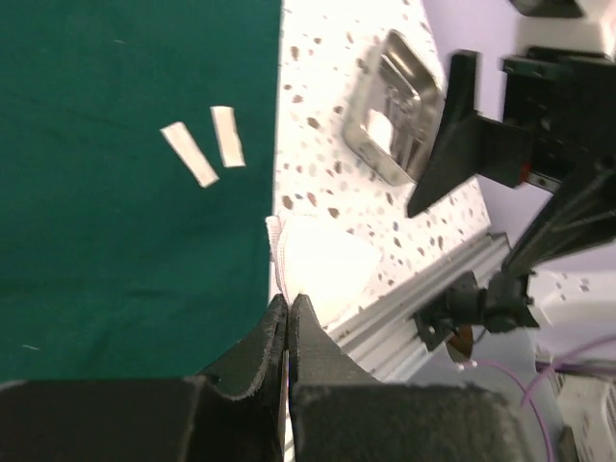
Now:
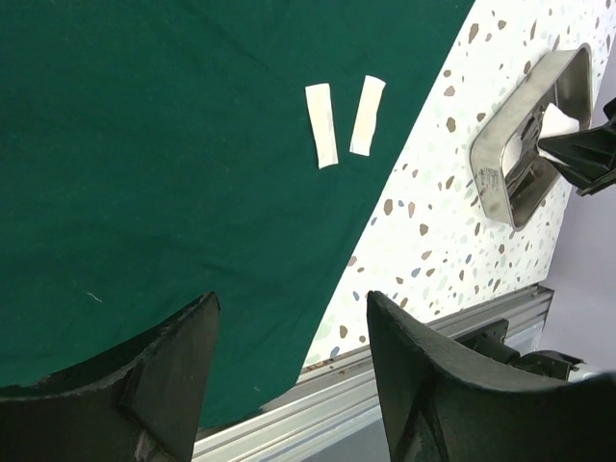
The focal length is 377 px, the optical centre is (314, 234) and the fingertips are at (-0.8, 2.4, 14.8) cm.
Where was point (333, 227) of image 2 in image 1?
[240, 232]
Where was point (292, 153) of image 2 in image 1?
[173, 182]
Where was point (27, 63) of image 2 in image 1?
out of view
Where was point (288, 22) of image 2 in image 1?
[124, 88]
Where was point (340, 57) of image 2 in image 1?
[180, 100]
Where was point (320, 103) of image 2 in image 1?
[181, 137]
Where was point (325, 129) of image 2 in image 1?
[195, 155]
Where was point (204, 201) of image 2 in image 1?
[107, 240]
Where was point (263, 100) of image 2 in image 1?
[128, 149]
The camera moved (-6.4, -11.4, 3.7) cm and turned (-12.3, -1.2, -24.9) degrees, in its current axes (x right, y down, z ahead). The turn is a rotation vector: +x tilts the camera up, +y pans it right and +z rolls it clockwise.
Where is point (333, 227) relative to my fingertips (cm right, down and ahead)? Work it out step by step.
Same point in image 1: (240, 232)
Lens distortion: small
Corrected for the turn = (240, 232) rotated by (12.3, 1.2, 24.9) degrees = (271, 122)
Shift in y = 122 - 227 = -105 px
Pixels from centre = 122 - 234 = -112 px
Depth = (focal length × move down - pixels from centre × move ahead) / shift = (377 × (-11.4) - (-112) × 3.7) / (-105) = (-4297.8 - (-414.4)) / (-105) = -3883.4 / (-105) = 37.0 cm
Right of the camera = (x - centre x) × depth / focal length = (333 - 314) × 37.0 / 377 = 1.9 cm
Down from the camera = (y - centre y) × depth / focal length = (227 - 234) × 37.0 / 377 = -0.7 cm
Offset = (right, down, depth) - fingertips = (1.9, -0.7, 37.0) - (-0.8, 2.4, 14.8) = (2.7, -3.1, 22.2) cm
Between the fingers? no
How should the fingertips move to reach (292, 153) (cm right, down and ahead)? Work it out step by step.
Same point in image 1: (173, 182)
Lens distortion: small
Corrected for the turn = (173, 182) rotated by (12.3, 1.2, 24.9) degrees = (227, 41)
Shift in y = 41 - 153 = -112 px
Pixels from centre = 41 - 234 = -193 px
Depth = (focal length × move down - pixels from centre × move ahead) / shift = (377 × (-11.4) - (-193) × 3.7) / (-112) = (-4297.8 - (-714.1)) / (-112) = -3583.7 / (-112) = 32.0 cm
Right of the camera = (x - centre x) × depth / focal length = (292 - 314) × 32.0 / 377 = -1.9 cm
Down from the camera = (y - centre y) × depth / focal length = (153 - 234) × 32.0 / 377 = -6.9 cm
Offset = (right, down, depth) - fingertips = (-1.9, -6.9, 32.0) - (-0.8, 2.4, 14.8) = (-1.1, -9.3, 17.2) cm
Between the fingers? no
